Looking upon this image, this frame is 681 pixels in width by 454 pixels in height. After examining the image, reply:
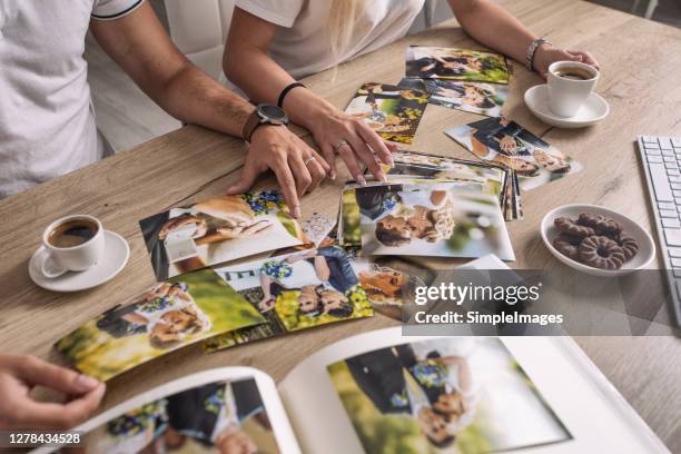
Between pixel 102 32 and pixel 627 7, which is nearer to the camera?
pixel 102 32

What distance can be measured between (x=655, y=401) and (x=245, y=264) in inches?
20.4

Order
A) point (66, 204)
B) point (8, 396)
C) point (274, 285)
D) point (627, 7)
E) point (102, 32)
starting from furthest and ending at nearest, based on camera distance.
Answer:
point (627, 7) → point (102, 32) → point (66, 204) → point (274, 285) → point (8, 396)

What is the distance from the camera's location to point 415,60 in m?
1.22

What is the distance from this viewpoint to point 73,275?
0.71m

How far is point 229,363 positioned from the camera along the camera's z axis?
62 centimetres

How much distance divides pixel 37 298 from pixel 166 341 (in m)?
0.20

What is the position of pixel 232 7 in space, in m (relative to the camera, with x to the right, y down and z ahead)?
(-0.28, -0.57, 1.40)

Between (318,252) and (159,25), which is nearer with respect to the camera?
(318,252)

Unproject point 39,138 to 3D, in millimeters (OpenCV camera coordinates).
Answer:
(-566, -166, 1019)

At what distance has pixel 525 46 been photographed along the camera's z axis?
48.8 inches

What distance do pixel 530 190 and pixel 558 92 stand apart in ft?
0.88

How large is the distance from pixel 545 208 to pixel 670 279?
20cm

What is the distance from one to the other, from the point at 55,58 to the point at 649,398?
3.55ft

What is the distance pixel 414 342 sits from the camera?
59 cm

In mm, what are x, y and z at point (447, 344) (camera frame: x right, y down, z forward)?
(117, 128, 592)

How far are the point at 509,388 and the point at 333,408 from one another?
0.18 meters

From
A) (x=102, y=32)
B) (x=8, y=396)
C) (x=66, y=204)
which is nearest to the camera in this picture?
(x=8, y=396)

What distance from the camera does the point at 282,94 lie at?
1.06 metres

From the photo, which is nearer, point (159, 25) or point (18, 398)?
point (18, 398)

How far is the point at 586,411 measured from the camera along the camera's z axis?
0.56m

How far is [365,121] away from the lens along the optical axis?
1.03 meters

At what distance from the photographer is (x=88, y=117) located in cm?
116
